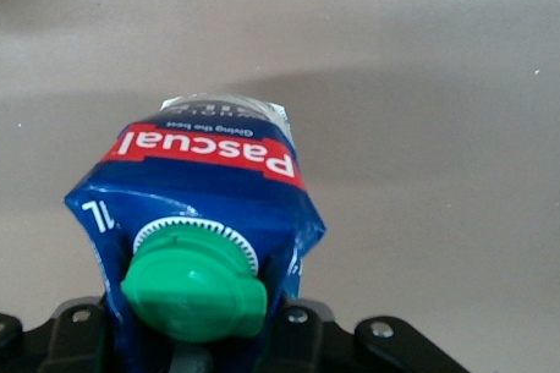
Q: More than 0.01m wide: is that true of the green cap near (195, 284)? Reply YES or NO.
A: YES
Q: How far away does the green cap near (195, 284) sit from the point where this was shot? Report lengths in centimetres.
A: It's 11.5cm away.
